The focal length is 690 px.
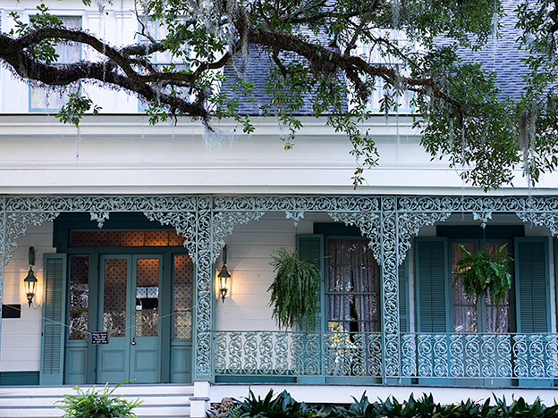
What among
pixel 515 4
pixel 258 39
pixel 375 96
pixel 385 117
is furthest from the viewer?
pixel 515 4

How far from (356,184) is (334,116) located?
3.18 ft

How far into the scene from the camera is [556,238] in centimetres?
1146

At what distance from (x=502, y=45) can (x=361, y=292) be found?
4.91 meters

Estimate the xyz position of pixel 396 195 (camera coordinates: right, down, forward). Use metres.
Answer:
(1.71, -0.20, 10.10)

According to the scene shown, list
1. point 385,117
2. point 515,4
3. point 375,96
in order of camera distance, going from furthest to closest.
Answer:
point 515,4 → point 375,96 → point 385,117

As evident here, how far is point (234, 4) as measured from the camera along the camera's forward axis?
676 cm

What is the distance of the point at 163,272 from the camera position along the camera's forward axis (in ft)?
38.0

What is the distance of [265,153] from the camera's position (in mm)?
10115

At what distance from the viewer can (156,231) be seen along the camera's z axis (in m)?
11.7

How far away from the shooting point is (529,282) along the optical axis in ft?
37.1

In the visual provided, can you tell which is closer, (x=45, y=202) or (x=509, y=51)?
(x=45, y=202)

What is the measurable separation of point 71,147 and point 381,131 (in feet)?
14.8

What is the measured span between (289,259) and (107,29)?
181 inches

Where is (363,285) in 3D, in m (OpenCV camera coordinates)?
(1.39, 1.26, 11.46)

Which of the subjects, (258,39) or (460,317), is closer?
(258,39)

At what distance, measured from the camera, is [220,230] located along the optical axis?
394 inches

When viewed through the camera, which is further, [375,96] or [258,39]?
[375,96]

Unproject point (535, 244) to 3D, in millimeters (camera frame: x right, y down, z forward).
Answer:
(4193, 578, 11399)

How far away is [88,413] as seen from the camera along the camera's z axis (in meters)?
7.56

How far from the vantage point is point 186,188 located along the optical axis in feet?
32.8

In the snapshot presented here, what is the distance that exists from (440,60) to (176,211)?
4211 mm

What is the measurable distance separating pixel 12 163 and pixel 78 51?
2038 mm
